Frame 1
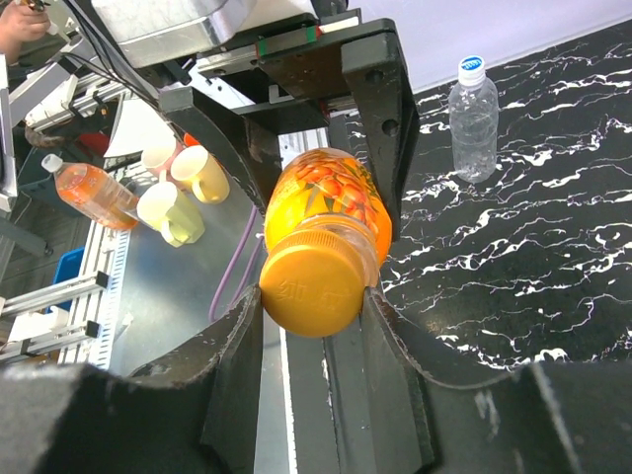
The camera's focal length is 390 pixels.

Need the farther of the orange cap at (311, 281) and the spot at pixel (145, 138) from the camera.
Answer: That would be the spot at pixel (145, 138).
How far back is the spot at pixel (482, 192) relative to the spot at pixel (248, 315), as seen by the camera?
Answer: by 50.9 cm
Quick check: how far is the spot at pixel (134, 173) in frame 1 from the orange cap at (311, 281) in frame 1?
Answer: Somewhere around 95.0 cm.
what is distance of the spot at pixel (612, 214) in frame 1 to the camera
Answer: Looks like 53.5 cm.
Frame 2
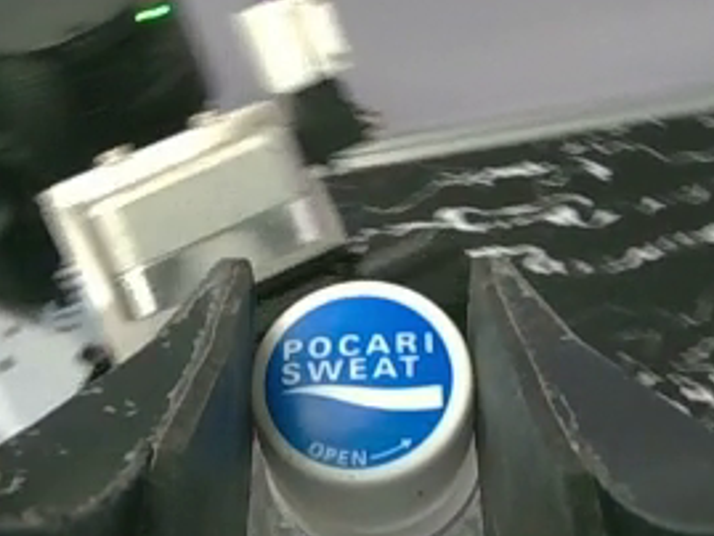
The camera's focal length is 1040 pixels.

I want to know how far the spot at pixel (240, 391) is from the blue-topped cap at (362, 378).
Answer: My estimate is 1.5 cm.
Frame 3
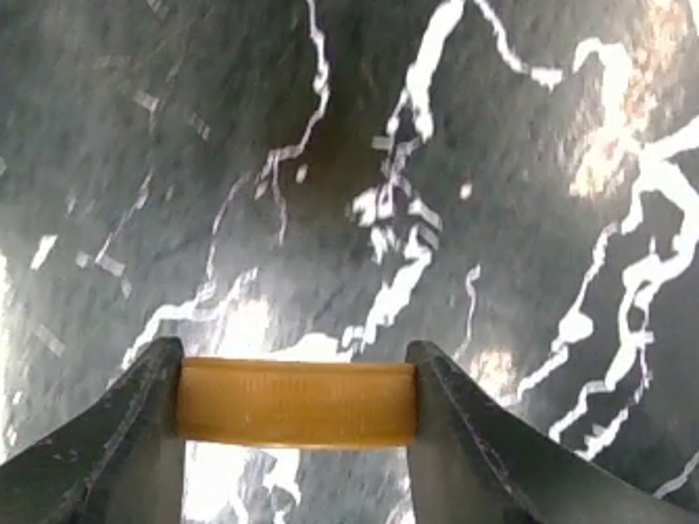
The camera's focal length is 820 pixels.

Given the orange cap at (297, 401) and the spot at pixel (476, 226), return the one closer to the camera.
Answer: It looks like the orange cap at (297, 401) is nearer.
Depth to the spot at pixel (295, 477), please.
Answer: 21.0 cm from the camera.
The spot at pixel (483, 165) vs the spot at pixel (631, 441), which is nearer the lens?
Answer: The spot at pixel (483, 165) is nearer the lens.
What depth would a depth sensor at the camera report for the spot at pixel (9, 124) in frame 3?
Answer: Its depth is about 15.1 cm.
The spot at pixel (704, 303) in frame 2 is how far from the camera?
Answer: Depth: 67.4 cm.
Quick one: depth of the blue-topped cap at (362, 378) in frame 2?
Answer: Approximately 12.9 cm.
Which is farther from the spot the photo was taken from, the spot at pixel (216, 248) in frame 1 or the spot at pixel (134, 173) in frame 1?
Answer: The spot at pixel (134, 173) in frame 1.
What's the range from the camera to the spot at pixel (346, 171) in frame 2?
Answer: About 78.0 cm.
